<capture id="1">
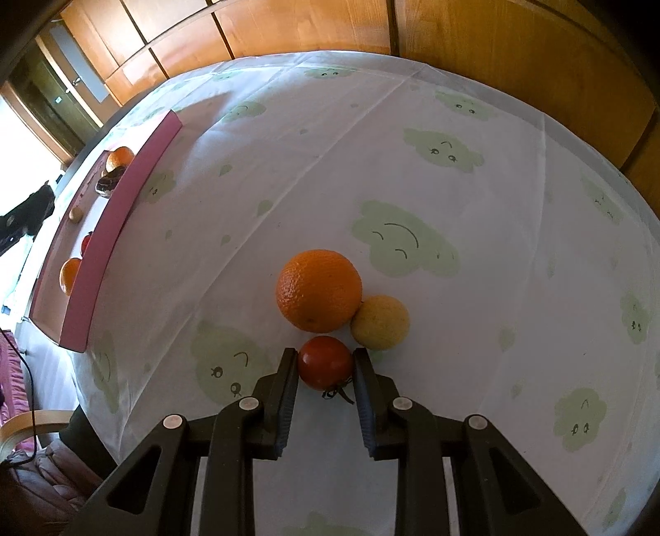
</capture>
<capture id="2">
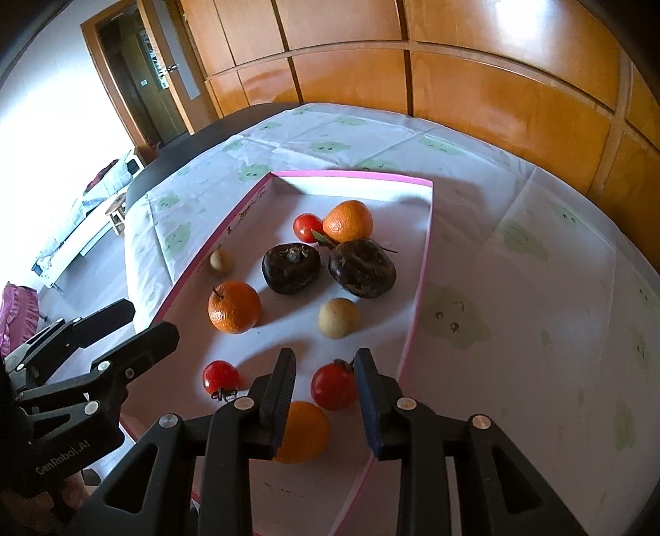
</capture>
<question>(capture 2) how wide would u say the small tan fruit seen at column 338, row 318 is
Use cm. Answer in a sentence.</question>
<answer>The true width of the small tan fruit seen at column 338, row 318 is 2.7 cm.</answer>
